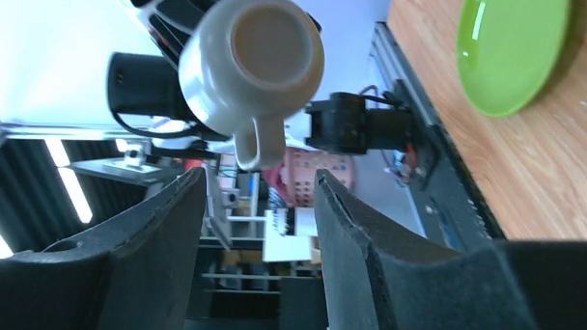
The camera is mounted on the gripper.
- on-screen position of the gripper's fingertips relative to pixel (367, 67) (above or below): below
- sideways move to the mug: left by 0.3 cm
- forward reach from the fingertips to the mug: 4.4 cm
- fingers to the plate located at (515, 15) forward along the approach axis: 19.9 cm
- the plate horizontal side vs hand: right
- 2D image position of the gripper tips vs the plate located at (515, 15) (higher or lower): lower
